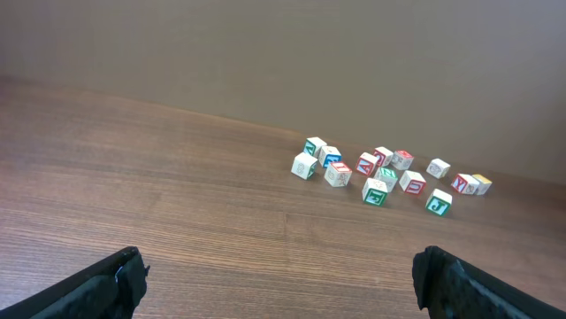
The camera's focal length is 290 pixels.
Set the gripper width for the pale wooden cube at (303,168): how wide is it?
Around 0.04 m
How wide is the green-lettered cube at (439,203), so I know how far to open the claw?
Around 0.04 m
From the camera, how far is the pale wooden cube at (303,168)?
Around 0.47 m
How far is the green-lettered cube at (439,203) from me, looking through this camera?
Around 0.47 m
